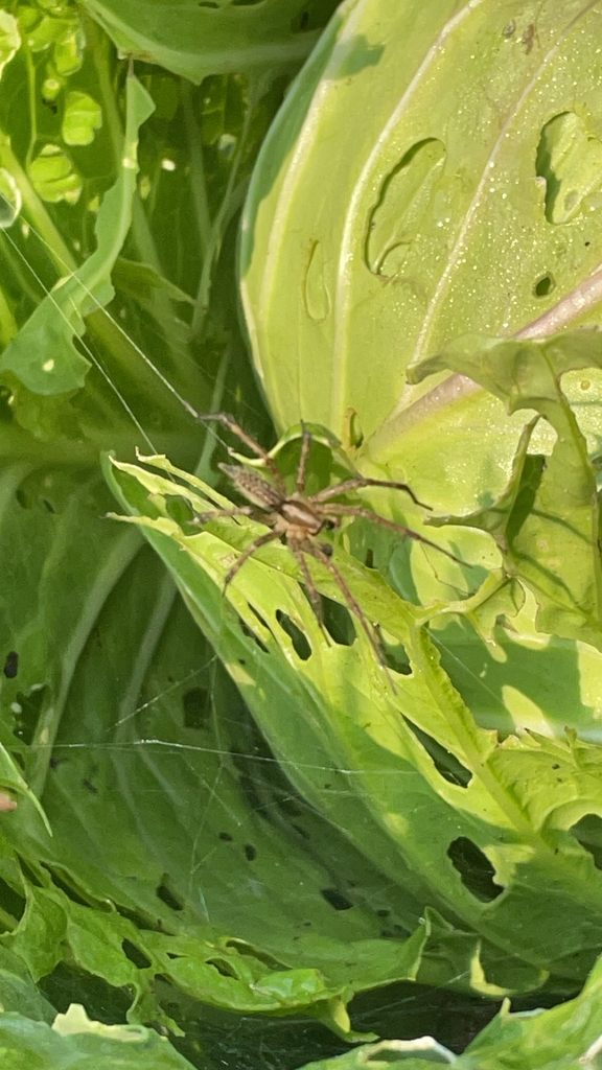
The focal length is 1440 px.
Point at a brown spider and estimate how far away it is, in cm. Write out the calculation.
Position in the image: (302, 516)
Endpoints: (198, 417), (461, 563)
Apparent size = sqrt((461 - 198)^2 + (563 - 417)^2) = 301 px
Physical size ≈ 4.5 cm
Depth = focal length * physical size / apparent size = 1440 * 4.5 / 301 = 21.5 cm
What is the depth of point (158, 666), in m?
0.245
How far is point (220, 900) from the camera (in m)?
0.223
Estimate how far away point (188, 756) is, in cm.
23.8
